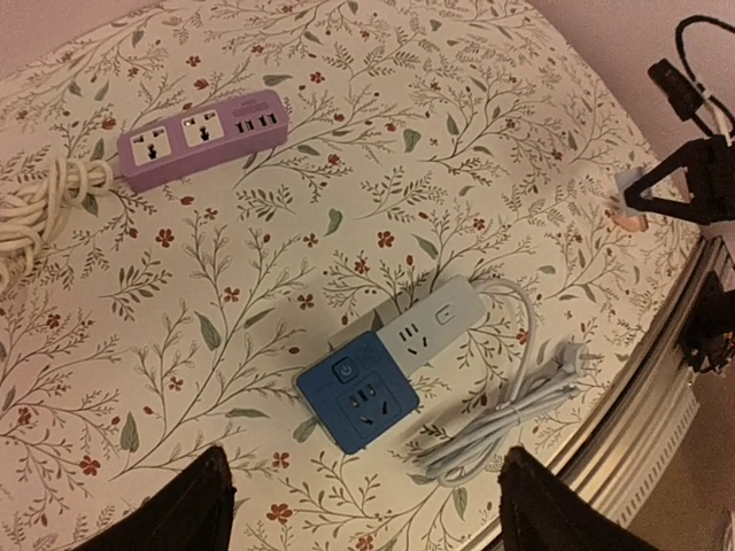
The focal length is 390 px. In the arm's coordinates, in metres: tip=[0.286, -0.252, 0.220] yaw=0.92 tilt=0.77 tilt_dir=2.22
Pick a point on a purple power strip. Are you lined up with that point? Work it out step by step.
Purple power strip: at (162, 152)
Spot straight below the gripper: (296, 415)
Gap right in the image ≈ -0.133 m
Gap up in the image ≈ 0.208 m
Image right, in the arm's axes = (cos(yaw), sin(yaw)) = (cos(0.92), sin(0.92)) = (0.606, 0.796)
Image up, in the arm's axes = (-sin(yaw), cos(yaw)) = (-0.796, 0.606)
Move = gap right × image right + gap up × image up = -0.133 × (0.606, 0.796) + 0.208 × (-0.796, 0.606) = (-0.246, 0.020) m
Target = tip + move = (0.286, -0.252) + (-0.246, 0.020) = (0.040, -0.232) m
Distance to move = √((-0.246)² + 0.020²) = 0.247 m
Lined up (within 0.02 m)? 0.247 ≥ 0.02, so no
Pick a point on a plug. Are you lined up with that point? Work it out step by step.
Plug: at (438, 320)
Spot straight below the gripper: (296, 415)
Gap right in the image ≈ 0.110 m
Gap up in the image ≈ 0.078 m
Image right, in the arm's axes = (cos(yaw), sin(yaw)) = (cos(0.92), sin(0.92)) = (0.606, 0.796)
Image up, in the arm's axes = (-sin(yaw), cos(yaw)) = (-0.796, 0.606)
Move = gap right × image right + gap up × image up = 0.110 × (0.606, 0.796) + 0.078 × (-0.796, 0.606) = (0.005, 0.135) m
Target = tip + move = (0.286, -0.252) + (0.005, 0.135) = (0.291, -0.117) m
Distance to move = √(0.005² + 0.135²) = 0.135 m
Lined up (within 0.02 m)? 0.135 ≥ 0.02, so no
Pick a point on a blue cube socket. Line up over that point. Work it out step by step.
Blue cube socket: at (358, 390)
Spot straight below the gripper: (296, 415)
Gap right in the image ≈ 0.031 m
Gap up in the image ≈ 0.021 m
Image right, in the arm's axes = (cos(yaw), sin(yaw)) = (cos(0.92), sin(0.92)) = (0.606, 0.796)
Image up, in the arm's axes = (-sin(yaw), cos(yaw)) = (-0.796, 0.606)
Move = gap right × image right + gap up × image up = 0.031 × (0.606, 0.796) + 0.021 × (-0.796, 0.606) = (0.002, 0.037) m
Target = tip + move = (0.286, -0.252) + (0.002, 0.037) = (0.288, -0.215) m
Distance to move = √(0.002² + 0.037²) = 0.037 m
Lined up before the move (within 0.02 m)? 0.037 ≥ 0.02, so no
